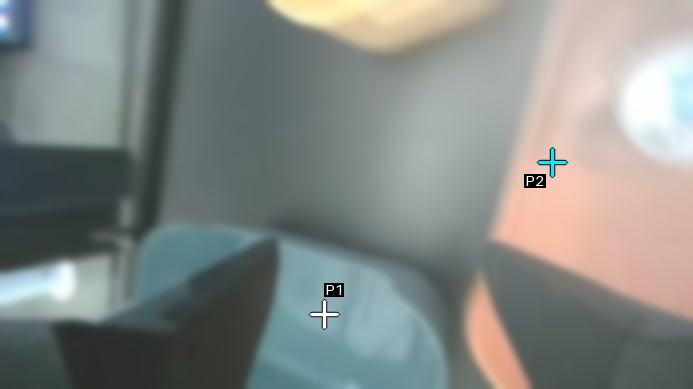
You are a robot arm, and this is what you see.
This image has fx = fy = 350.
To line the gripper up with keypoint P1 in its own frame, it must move 7.7 inches down.
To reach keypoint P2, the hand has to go right.
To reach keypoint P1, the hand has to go left.
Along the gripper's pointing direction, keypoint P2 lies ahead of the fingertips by 7.3 inches.
